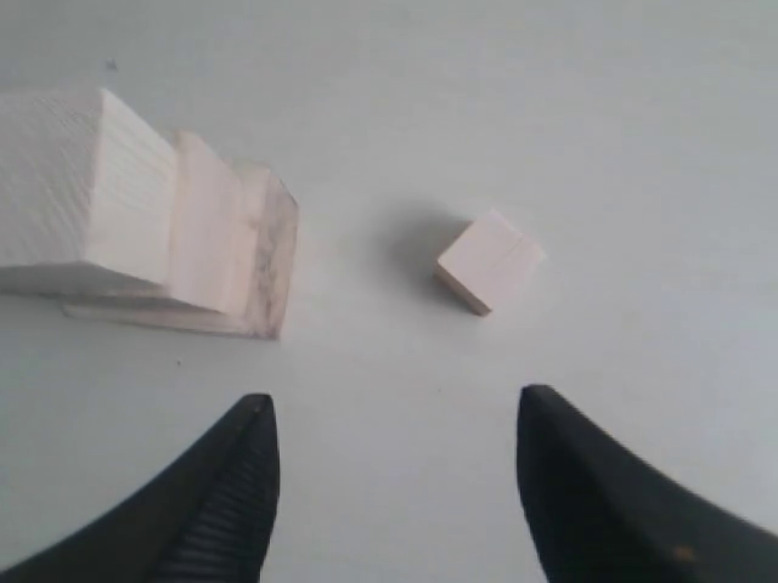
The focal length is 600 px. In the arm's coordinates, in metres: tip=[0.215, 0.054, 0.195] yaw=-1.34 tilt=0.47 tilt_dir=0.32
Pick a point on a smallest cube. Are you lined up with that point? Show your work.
Smallest cube: pixel (492, 258)
Spot straight below the gripper: (398, 371)
Offset right in the picture ≈ 0.046 m
Offset up in the picture ≈ 0.059 m
Picture right, in the arm's axes = (cos(yaw), sin(yaw)) = (cos(-1.34), sin(-1.34)) = (0.229, -0.973)
Picture up, in the arm's axes = (-sin(yaw), cos(yaw)) = (0.973, 0.229)
Move = offset right × picture right + offset up × picture up = 0.046 × (0.229, -0.973) + 0.059 × (0.973, 0.229) = (0.068, -0.031) m
New position = tip + move = (0.215, 0.054) + (0.068, -0.031) = (0.283, 0.023) m
Length of the move = √(0.068² + (-0.031)²) = 0.075 m
Lined up (within 0.02 m)? 0.075 ≥ 0.02, so no
